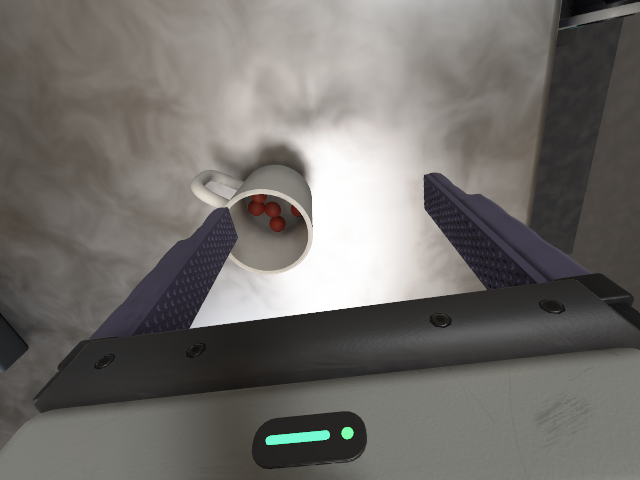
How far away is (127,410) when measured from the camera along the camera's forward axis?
0.06 metres

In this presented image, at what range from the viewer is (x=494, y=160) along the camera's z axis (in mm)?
323

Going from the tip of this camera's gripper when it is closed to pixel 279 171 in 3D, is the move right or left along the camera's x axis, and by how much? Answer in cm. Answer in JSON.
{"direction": "left", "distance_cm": 4.3}

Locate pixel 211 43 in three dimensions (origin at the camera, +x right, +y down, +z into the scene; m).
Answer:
(-0.096, -0.173, 0.273)

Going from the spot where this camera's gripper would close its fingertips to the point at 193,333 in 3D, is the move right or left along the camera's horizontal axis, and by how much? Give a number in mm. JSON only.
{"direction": "left", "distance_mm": 37}

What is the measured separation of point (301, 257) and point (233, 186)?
104 millimetres

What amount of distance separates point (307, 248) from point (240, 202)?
0.10 metres

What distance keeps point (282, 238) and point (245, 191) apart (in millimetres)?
95

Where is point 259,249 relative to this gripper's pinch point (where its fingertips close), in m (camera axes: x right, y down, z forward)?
(-0.064, 0.031, 0.097)

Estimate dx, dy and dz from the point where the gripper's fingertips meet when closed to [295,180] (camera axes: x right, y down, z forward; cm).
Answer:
(-2.7, -3.5, 8.5)

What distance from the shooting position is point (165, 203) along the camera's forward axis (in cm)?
34.2

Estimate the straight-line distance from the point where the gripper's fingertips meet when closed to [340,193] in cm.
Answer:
13.5

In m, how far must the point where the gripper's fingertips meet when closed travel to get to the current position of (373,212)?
0.15

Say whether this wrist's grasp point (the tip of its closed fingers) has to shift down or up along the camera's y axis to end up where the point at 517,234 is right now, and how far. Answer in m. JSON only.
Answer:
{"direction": "down", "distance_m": 0.020}

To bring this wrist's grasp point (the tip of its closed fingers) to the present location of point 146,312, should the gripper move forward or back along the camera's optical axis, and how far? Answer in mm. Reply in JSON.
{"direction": "back", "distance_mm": 94}

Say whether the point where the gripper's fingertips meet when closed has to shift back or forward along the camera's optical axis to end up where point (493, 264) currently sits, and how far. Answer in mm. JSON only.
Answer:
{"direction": "back", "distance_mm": 90}

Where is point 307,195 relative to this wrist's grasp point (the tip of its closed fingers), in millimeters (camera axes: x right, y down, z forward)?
(-16, -21, 86)

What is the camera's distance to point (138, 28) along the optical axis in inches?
10.53

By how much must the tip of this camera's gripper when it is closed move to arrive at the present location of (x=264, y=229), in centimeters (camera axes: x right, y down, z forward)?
(-6.5, 1.0, 13.4)

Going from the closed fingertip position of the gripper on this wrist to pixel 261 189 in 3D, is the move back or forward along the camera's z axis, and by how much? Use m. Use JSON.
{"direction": "forward", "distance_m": 0.035}
